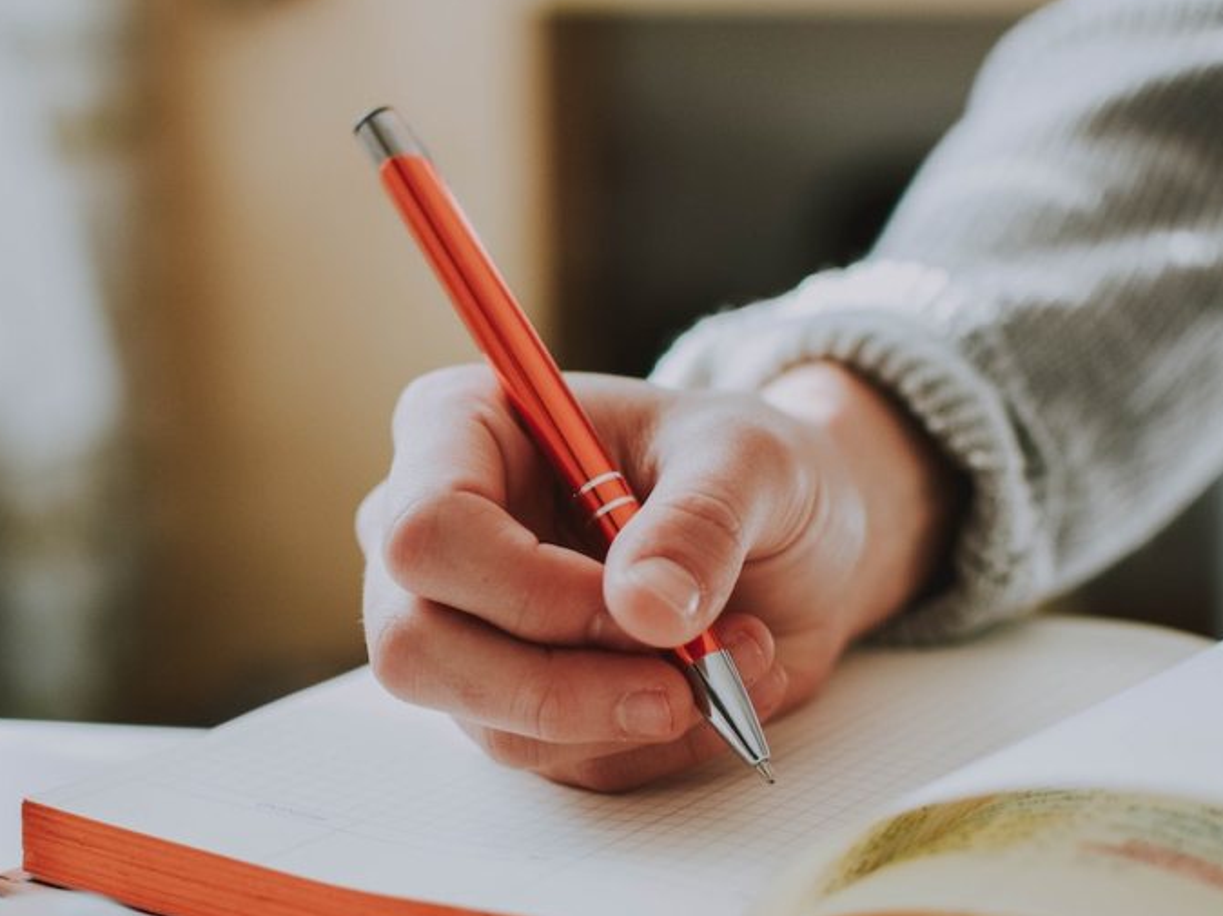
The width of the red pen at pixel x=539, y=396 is one centimetre.
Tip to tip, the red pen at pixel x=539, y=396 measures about thirteen centimetres.
